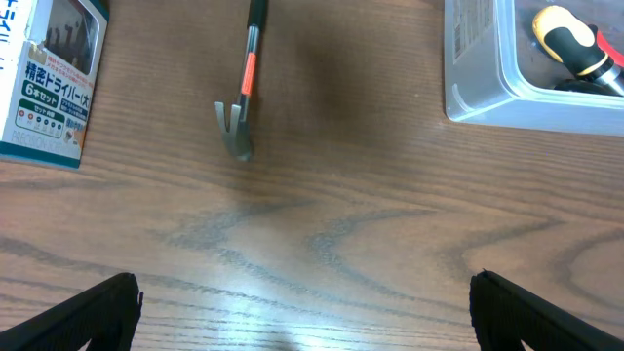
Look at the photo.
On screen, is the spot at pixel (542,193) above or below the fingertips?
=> The spot at pixel (542,193) appears above the fingertips in the photo.
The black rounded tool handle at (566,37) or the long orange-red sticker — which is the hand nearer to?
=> Pretty sure it's the long orange-red sticker.
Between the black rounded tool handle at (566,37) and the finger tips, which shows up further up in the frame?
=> The black rounded tool handle at (566,37) is further up in the frame.
